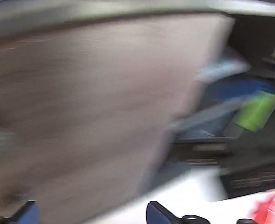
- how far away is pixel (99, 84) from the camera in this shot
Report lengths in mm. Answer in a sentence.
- Pixel (99, 84) sits 271 mm from the camera.
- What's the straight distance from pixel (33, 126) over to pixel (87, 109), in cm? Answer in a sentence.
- Measured point to point, pixel (33, 126) and pixel (87, 109) are 6.5 cm apart.
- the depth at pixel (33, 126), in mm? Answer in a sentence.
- In this image, the depth of pixel (33, 126) is roughly 258 mm.
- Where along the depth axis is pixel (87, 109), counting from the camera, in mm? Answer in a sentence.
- Relative to the camera, pixel (87, 109) sits at a depth of 288 mm.
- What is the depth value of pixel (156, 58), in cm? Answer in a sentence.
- Pixel (156, 58) has a depth from the camera of 29.2 cm.
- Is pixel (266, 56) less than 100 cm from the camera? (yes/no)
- yes
